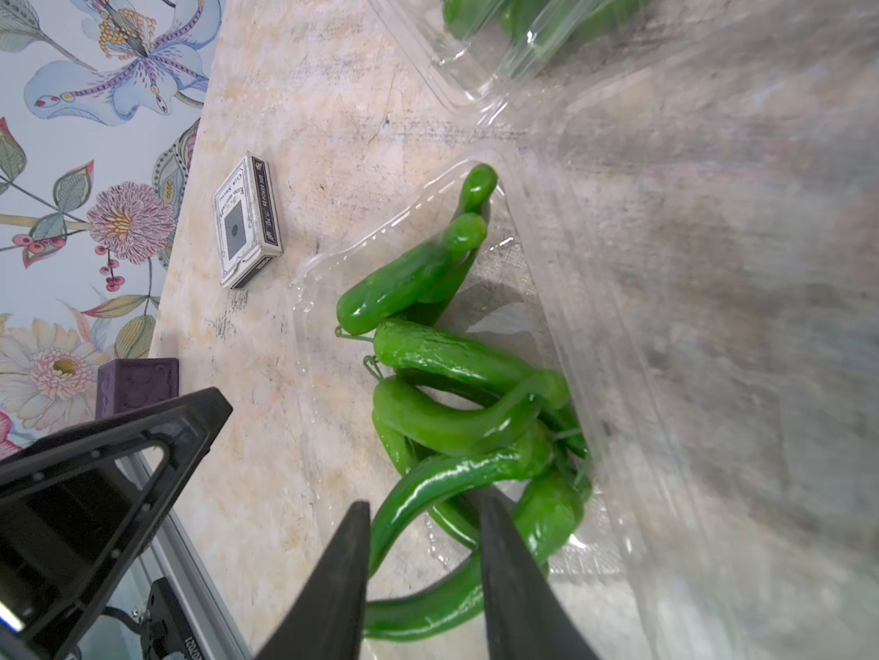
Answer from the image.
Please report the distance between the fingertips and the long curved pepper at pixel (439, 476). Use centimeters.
3.7

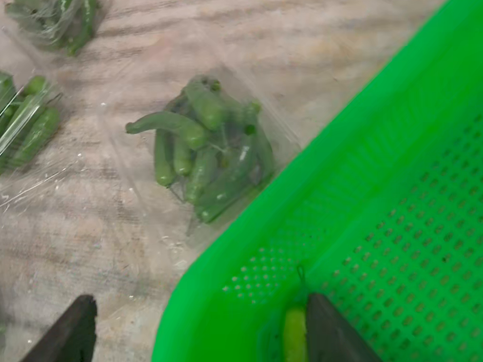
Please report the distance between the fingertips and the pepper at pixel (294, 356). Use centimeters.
16.8

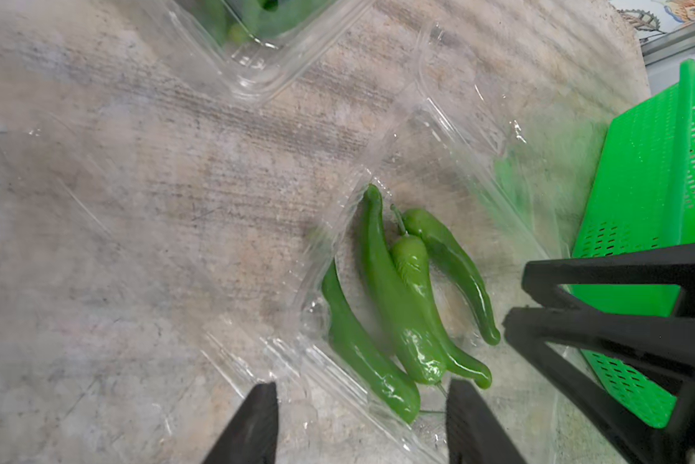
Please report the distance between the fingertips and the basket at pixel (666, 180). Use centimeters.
34.3

